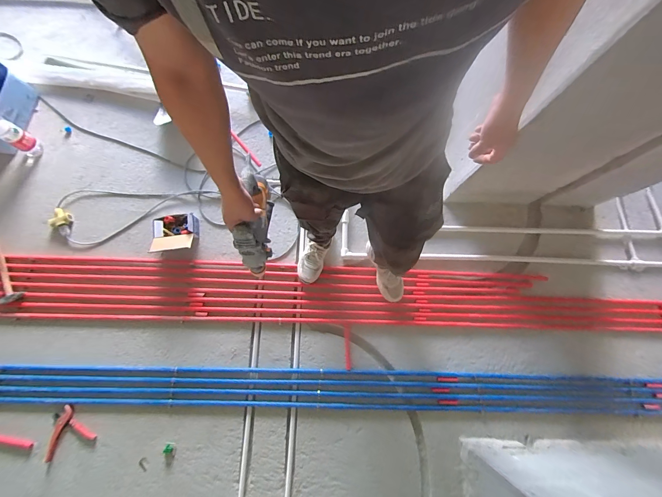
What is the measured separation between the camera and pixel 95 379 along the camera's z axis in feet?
4.234

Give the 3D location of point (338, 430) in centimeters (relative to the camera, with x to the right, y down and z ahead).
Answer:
(3.1, 77.4, 124.5)

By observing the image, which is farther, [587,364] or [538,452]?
[587,364]

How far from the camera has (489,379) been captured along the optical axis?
1.295 metres

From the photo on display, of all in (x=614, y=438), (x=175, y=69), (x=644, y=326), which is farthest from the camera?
(x=644, y=326)

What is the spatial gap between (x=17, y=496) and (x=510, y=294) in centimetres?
229.2

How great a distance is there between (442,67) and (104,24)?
2264 mm

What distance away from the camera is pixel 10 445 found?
120.7cm

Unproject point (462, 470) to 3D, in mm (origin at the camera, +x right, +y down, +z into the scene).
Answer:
(545, 916, 1209)

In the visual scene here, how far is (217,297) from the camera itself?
1.366 m

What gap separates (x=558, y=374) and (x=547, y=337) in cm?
15.9

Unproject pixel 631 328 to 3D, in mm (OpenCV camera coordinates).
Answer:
(1448, 383, 1410)

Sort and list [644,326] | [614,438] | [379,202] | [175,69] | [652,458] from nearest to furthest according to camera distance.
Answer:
[175,69], [379,202], [652,458], [614,438], [644,326]

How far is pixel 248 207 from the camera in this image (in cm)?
62.8

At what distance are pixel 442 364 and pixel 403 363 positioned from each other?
0.178 meters

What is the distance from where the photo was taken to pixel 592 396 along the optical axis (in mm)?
1301

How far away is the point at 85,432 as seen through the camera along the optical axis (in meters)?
1.231

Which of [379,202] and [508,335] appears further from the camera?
[508,335]

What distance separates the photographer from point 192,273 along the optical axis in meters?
1.382

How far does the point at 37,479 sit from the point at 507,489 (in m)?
1.790

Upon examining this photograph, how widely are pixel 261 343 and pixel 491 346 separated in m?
1.055

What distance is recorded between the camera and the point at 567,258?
1.451m

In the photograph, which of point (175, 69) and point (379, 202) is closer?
point (175, 69)
